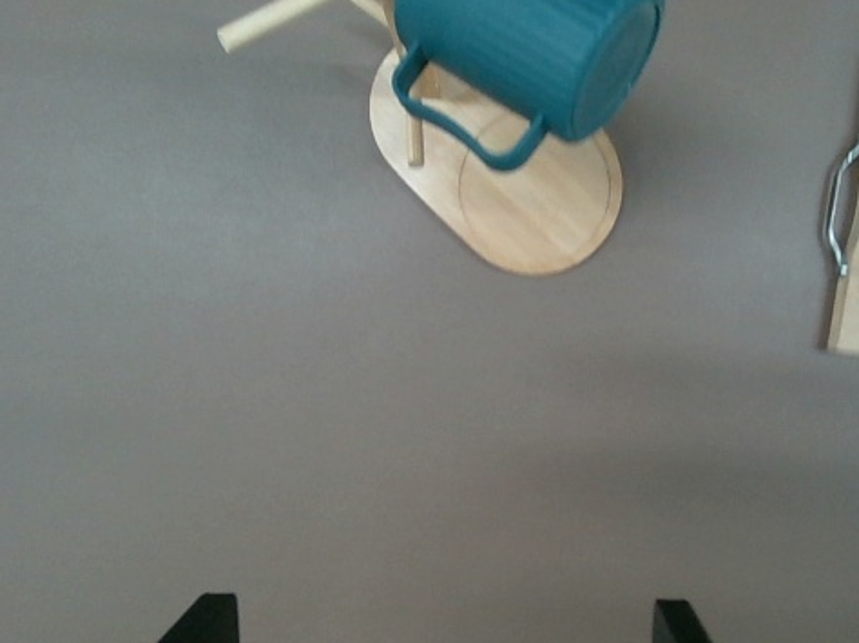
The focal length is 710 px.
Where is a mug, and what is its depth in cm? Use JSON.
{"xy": [544, 20], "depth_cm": 28.2}
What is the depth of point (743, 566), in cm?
60.8
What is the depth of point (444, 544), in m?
0.596
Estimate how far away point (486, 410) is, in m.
0.582
